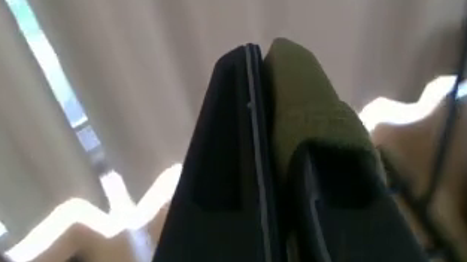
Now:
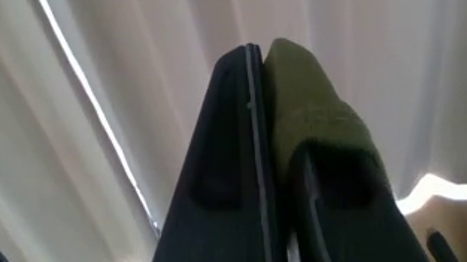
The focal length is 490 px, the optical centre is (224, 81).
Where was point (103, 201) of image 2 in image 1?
[39, 126]
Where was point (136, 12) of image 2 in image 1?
out of view
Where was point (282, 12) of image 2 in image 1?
out of view
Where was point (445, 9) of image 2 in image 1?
out of view
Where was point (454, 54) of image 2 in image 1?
out of view
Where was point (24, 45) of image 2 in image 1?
out of view
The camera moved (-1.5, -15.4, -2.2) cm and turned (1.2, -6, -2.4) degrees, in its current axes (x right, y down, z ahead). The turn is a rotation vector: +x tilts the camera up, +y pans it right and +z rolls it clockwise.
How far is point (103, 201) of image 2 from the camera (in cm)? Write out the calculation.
In image 1: (39, 126)
Lens distortion: small
Without the rotation = (39, 126) rotated by (-1.2, 6, 2.4) degrees = (93, 128)
Disparity in y = 128 − 201 = -73 px
Pixels from centre = 128 − 81 = 47 px
Depth = (focal length × move down − pixels from centre × move ahead) ÷ disparity = (490 × (-15.4) − 47 × (-2.2)) ÷ (-73) = (-7546 − (-103.4)) ÷ (-73) = -7442.6 ÷ (-73) = 102.0 cm
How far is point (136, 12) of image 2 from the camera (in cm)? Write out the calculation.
In image 1: out of view, so can't triangulate
Estimated depth ≈ 74.8 cm
